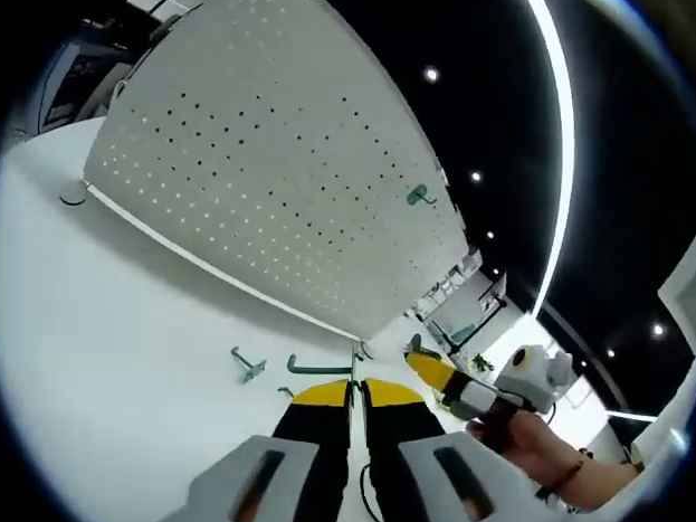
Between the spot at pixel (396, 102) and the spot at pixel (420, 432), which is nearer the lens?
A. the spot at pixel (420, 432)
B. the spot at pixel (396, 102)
A
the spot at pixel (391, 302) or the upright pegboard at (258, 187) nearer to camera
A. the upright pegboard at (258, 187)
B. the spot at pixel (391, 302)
A
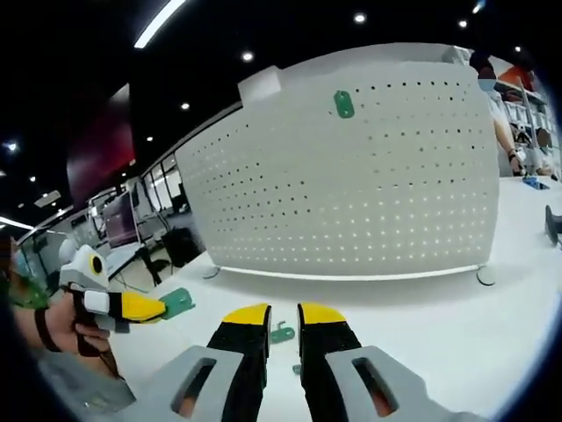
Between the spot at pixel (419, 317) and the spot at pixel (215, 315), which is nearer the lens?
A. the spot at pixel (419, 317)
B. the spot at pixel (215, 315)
A
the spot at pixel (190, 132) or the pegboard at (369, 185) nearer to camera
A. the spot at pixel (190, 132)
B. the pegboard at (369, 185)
B
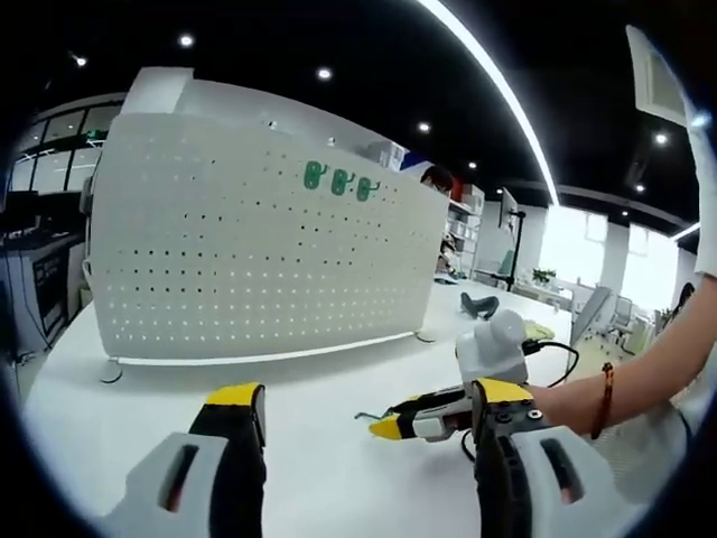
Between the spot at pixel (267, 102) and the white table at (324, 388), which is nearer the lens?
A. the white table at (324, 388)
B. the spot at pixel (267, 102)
A
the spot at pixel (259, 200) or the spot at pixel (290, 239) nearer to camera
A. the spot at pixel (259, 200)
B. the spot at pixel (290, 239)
A
